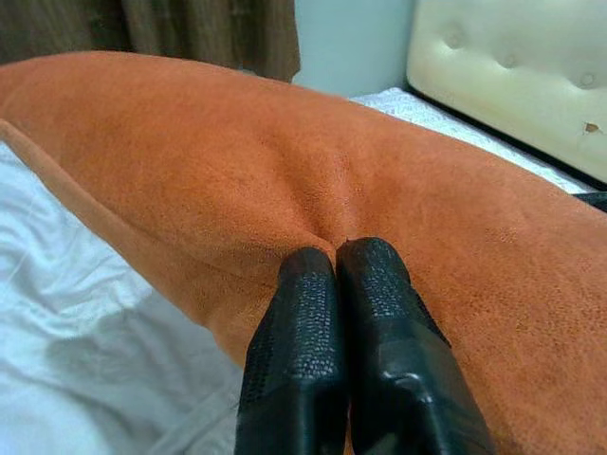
Query: What's the depth of the spot at pixel 512,324 in this frame? Tell me briefly.
Result: Approximately 0.091 metres.
Query: How much is the distance from the spot at pixel 512,324 to the spot at pixel 5,293? Tell me briefly.
Result: ~0.613 metres
Query: How much distance separates the camera from the spot at pixel 5,293? Tell me briefly.
Result: Approximately 0.504 metres.
Query: Measure the straight-line distance from the spot at pixel 248,297 to the spot at pixel 219,300. Tell me briefly.
Result: Straight line: 0.011 metres.
Query: Which is the more distant of the spot at pixel 286,216 and the spot at pixel 498,310? Tell me briefly.
Result: The spot at pixel 286,216.
Query: So which is further, the spot at pixel 219,300 or the spot at pixel 104,142? Tell me briefly.
Result: The farther one is the spot at pixel 104,142.
Query: The spot at pixel 248,297: more than 0.2 metres from the lens or not? Write 1 for yes and 0 for no.
Result: 0
